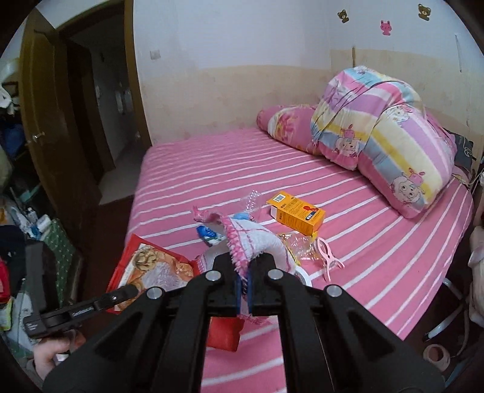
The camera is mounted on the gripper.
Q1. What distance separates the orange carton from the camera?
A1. 44.4 centimeters

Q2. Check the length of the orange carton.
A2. 15.4 centimeters

